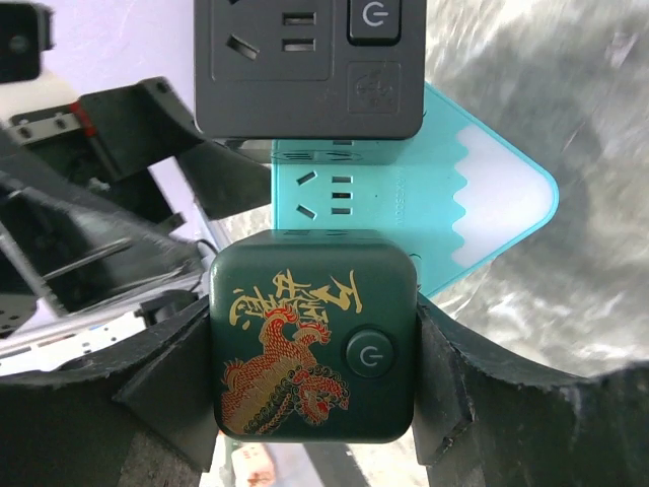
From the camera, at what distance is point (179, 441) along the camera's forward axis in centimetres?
9.1

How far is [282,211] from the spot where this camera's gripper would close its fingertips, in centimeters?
3.5

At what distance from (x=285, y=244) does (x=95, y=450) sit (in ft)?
0.20

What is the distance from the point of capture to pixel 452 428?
0.08 metres

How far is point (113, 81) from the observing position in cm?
56.7

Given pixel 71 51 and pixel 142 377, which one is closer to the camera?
pixel 142 377

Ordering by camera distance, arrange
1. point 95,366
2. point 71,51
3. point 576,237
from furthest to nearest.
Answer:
point 71,51 → point 576,237 → point 95,366

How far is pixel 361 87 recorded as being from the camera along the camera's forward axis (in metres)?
0.09

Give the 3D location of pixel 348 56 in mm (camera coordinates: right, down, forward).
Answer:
(4, -43, 93)

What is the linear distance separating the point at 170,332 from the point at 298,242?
0.128 ft

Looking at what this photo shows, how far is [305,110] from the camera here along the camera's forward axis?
0.10 meters

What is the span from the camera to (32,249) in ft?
0.60

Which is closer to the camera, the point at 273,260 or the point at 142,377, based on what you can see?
the point at 142,377

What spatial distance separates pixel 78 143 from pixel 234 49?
18.1cm

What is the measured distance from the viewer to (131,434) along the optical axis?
0.228 feet

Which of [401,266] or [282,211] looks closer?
[401,266]

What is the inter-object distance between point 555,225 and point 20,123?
268 millimetres

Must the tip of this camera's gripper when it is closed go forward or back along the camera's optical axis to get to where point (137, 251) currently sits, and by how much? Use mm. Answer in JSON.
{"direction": "forward", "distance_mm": 30}

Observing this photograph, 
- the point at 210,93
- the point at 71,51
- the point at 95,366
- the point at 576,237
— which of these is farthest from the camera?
the point at 71,51

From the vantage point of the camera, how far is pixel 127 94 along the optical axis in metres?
0.24

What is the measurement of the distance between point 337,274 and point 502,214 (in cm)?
8.4

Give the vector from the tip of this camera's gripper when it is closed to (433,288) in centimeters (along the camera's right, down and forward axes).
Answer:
(4.6, 0.1, 1.1)

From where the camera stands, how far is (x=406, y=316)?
105mm

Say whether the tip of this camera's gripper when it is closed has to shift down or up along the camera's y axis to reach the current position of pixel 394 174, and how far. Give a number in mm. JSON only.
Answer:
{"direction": "up", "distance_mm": 44}

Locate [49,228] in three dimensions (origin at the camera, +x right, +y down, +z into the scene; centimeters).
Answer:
(-13.5, -0.6, 18.9)

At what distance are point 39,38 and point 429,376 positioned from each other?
26.1 centimetres

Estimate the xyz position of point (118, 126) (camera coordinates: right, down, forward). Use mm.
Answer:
(-129, -69, 239)
